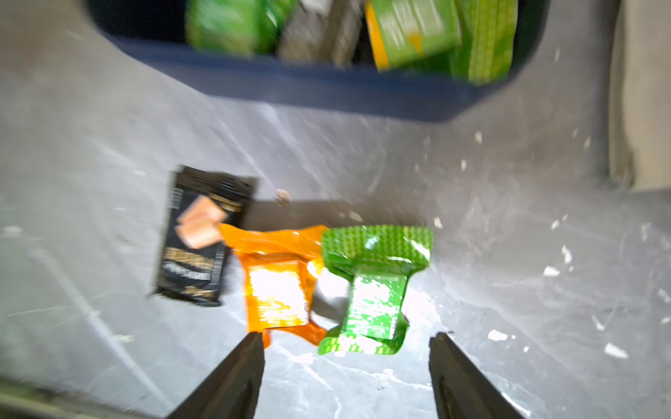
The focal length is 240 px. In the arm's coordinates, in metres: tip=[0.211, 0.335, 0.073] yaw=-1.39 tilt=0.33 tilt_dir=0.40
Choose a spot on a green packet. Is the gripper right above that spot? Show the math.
Green packet: pixel (376, 256)
Going straight down, the gripper lands at: (349, 285)
Error right in the image: about 0.017 m
Error up in the image: about 0.016 m
Image right, in the arm's axes = (cos(yaw), sin(yaw)) = (cos(-1.39), sin(-1.39)) = (0.180, -0.984)
Image up, in the arm's axes = (-sin(yaw), cos(yaw)) = (0.984, 0.180)
Move = error right * image right + error up * image up = 0.017 * (0.180, -0.984) + 0.016 * (0.984, 0.180) = (0.019, -0.014) m
New position = tip + move = (0.211, 0.335) + (0.019, -0.014) = (0.230, 0.321) m
Distance to move = sqrt(0.019^2 + (-0.014)^2) = 0.024 m
Lined up (within 0.02 m)? 0.024 >= 0.02, so no
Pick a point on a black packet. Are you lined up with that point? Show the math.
Black packet: pixel (189, 278)
Going straight down, the gripper lands at: (349, 285)
Error right in the image: about -0.105 m
Error up in the image: about 0.001 m
Image right, in the arm's axes = (cos(yaw), sin(yaw)) = (cos(-1.39), sin(-1.39)) = (0.180, -0.984)
Image up, in the arm's axes = (-sin(yaw), cos(yaw)) = (0.984, 0.180)
Move = error right * image right + error up * image up = -0.105 * (0.180, -0.984) + 0.001 * (0.984, 0.180) = (-0.018, 0.103) m
New position = tip + move = (0.211, 0.335) + (-0.018, 0.103) = (0.193, 0.438) m
Distance to move = sqrt((-0.018)^2 + 0.103^2) = 0.105 m
Lined up (within 0.02 m)? 0.105 >= 0.02, so no
